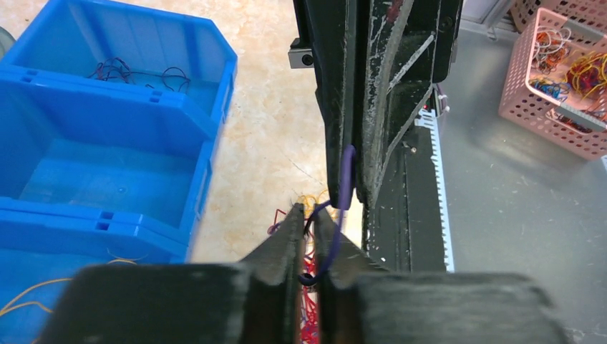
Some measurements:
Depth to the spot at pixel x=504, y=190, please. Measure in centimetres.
~51.8 cm
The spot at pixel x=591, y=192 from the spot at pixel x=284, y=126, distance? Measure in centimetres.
~56.2 cm
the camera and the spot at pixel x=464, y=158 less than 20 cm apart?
no
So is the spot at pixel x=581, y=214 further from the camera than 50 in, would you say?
no
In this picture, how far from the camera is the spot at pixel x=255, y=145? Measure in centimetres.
~48.0 cm
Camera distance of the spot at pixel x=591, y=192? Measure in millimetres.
~550 mm
